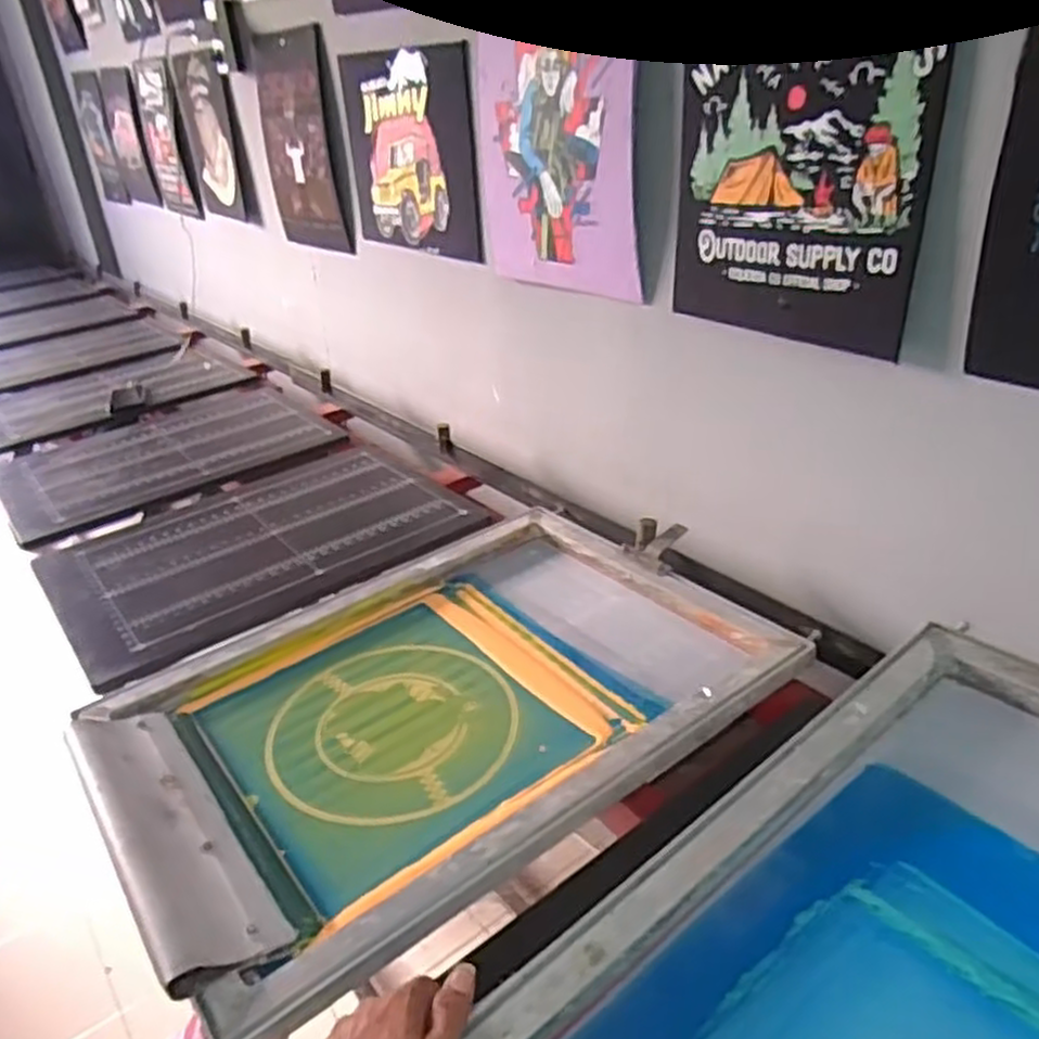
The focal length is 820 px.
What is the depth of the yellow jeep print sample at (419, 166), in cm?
141.0
